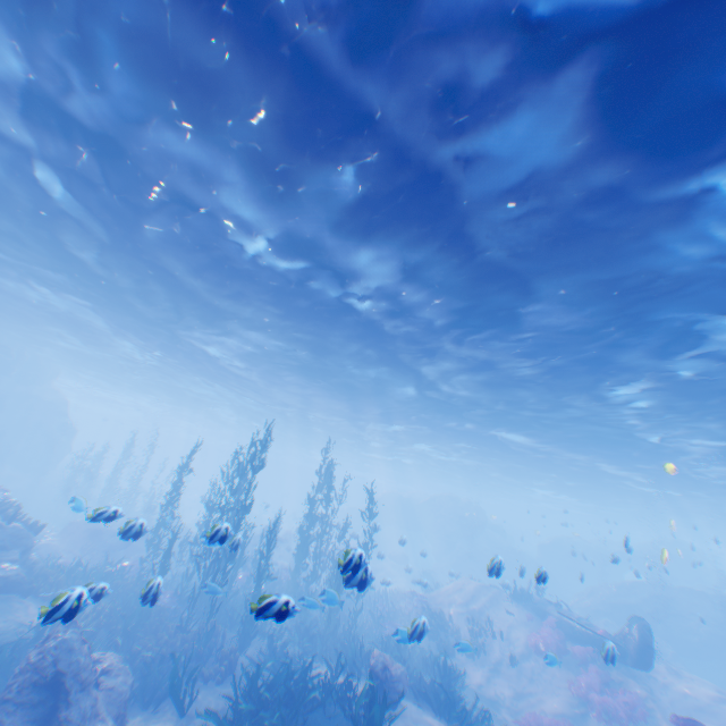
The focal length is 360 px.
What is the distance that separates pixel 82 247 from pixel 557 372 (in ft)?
63.4

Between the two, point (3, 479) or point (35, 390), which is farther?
point (35, 390)

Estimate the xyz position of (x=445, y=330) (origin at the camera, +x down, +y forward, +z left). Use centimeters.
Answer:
(-122, 1375, -312)

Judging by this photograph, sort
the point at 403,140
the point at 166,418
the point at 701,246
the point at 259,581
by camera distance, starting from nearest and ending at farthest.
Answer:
1. the point at 403,140
2. the point at 701,246
3. the point at 259,581
4. the point at 166,418

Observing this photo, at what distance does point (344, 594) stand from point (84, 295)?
23767 mm

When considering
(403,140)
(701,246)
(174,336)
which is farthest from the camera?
(174,336)

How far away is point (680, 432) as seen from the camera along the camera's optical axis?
18094mm

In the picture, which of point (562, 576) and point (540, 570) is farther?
point (562, 576)

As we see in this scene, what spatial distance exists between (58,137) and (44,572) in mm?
15592

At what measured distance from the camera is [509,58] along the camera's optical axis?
5637 millimetres

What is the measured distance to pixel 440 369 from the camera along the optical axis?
17.2 m

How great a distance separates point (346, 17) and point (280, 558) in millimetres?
34463

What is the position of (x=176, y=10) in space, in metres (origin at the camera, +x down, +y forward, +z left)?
(-5.82, 6.00, 3.08)

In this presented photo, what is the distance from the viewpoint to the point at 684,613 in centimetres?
2470

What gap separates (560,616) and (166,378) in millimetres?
32145

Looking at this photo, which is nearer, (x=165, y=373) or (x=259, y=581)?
(x=259, y=581)

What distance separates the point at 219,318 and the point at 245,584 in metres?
13.2

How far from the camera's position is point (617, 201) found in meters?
7.45

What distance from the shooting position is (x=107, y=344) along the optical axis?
2538 cm

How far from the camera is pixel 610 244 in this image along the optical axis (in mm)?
8469

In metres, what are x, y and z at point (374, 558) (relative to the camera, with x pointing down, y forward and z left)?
(19.34, 35.88, -1.18)

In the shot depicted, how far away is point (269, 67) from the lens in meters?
6.50

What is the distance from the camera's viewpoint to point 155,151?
8.79 m
